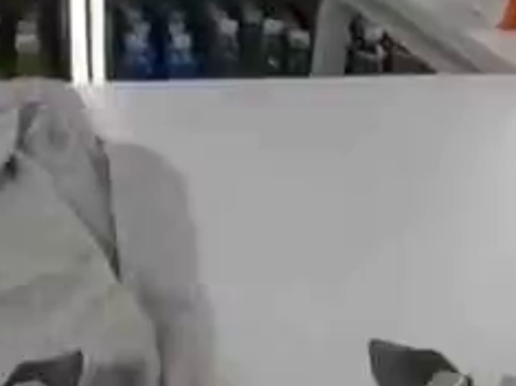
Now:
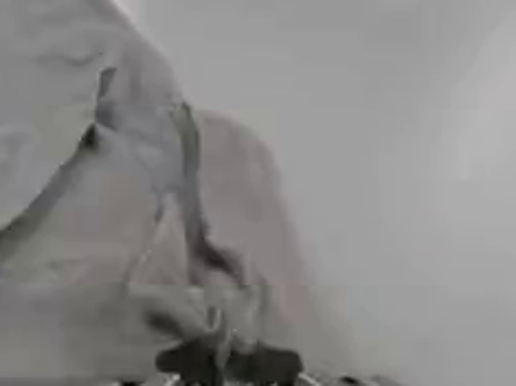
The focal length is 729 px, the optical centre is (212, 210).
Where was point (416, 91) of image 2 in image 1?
out of view
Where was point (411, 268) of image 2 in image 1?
out of view
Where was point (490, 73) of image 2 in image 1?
out of view
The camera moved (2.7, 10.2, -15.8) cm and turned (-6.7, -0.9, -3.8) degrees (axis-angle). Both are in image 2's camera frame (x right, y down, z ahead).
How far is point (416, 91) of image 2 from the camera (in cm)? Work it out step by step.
In image 1: out of view, so can't triangulate
Depth ≈ 46.9 cm
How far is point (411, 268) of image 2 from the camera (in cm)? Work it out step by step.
In image 1: out of view, so can't triangulate
Depth ≈ 33.2 cm
